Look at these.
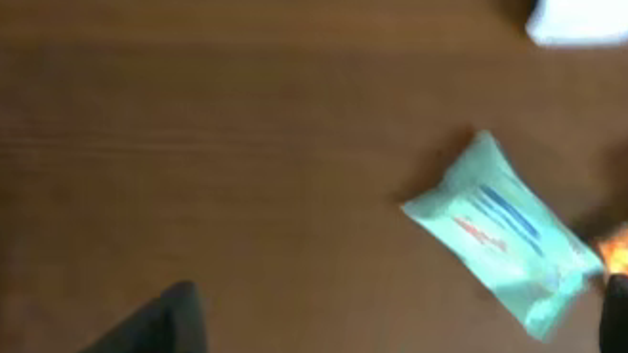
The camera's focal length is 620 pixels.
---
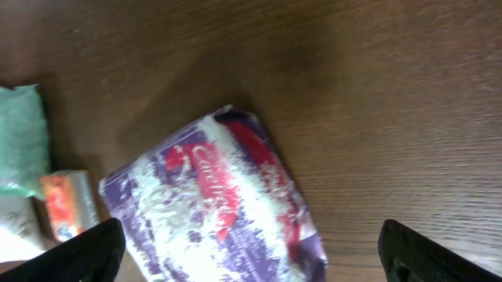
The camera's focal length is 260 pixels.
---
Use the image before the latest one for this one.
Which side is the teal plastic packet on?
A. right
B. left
A.
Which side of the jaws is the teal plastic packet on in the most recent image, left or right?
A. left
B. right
A.
